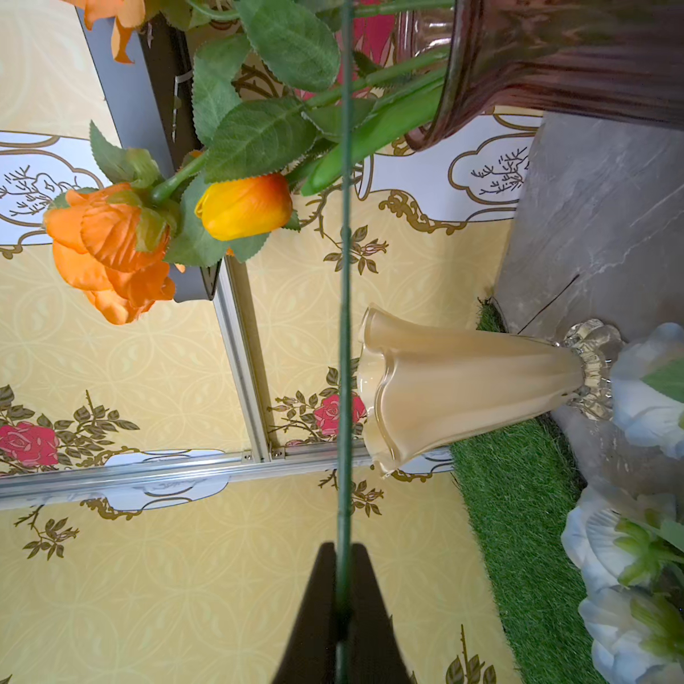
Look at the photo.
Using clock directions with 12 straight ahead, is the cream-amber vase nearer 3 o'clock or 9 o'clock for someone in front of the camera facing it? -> 9 o'clock
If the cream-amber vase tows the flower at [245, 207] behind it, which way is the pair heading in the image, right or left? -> right
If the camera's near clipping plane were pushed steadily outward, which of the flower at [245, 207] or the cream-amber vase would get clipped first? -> the flower
